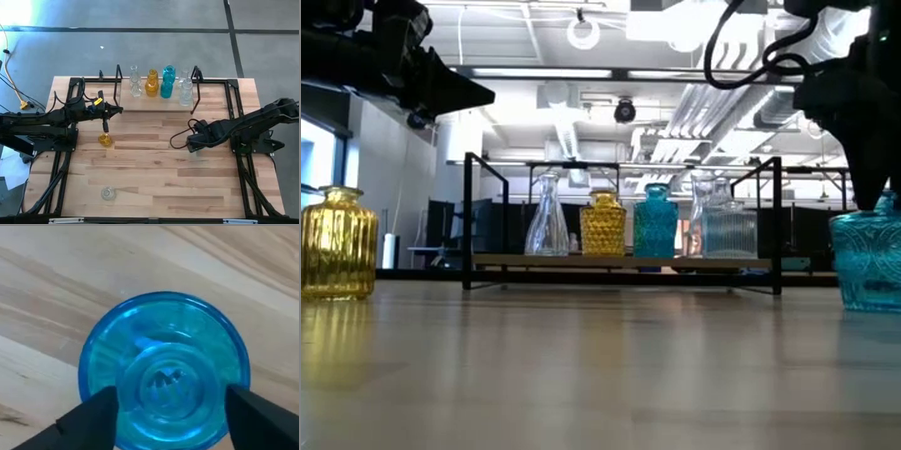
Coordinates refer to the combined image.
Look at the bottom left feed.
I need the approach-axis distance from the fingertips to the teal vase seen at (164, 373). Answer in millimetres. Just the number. 9
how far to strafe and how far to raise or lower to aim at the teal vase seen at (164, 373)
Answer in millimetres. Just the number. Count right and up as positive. [-3, 6]
